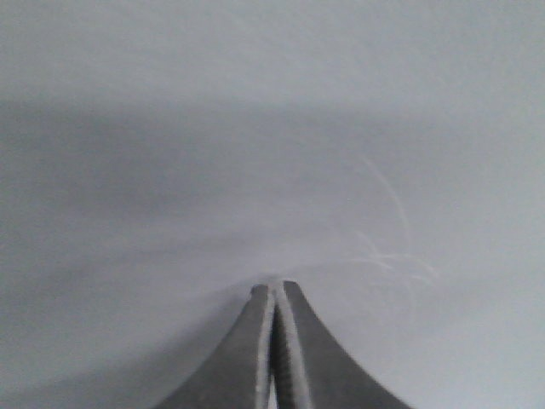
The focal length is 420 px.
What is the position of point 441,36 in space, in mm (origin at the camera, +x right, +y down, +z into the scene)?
(55, -53, 140)

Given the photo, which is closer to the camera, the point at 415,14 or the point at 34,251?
the point at 34,251

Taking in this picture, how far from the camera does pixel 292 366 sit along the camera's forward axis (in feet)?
0.247

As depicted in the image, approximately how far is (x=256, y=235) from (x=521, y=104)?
0.402 feet

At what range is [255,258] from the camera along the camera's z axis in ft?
0.374

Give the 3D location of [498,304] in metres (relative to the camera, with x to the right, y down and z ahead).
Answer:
(0.091, 0.044, 0.172)

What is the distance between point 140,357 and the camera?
0.337ft

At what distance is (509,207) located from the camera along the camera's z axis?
16.7 cm

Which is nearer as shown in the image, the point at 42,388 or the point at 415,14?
the point at 42,388

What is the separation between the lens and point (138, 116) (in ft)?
0.315

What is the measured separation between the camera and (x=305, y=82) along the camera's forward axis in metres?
0.116

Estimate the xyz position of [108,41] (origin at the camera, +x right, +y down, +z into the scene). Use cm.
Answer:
(-3.6, -3.3, 9.1)

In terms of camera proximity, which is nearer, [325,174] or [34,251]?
[34,251]

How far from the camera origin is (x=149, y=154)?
98 mm

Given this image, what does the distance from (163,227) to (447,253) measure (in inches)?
4.11

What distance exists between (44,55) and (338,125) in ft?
0.249

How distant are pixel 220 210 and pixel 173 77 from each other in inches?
1.36

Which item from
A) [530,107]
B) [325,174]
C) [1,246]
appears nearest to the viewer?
[1,246]

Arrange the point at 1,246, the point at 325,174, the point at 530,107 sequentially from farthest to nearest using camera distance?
the point at 530,107
the point at 325,174
the point at 1,246

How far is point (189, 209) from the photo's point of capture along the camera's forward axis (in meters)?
0.103

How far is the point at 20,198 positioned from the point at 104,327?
1.36 inches

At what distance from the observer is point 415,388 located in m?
0.154
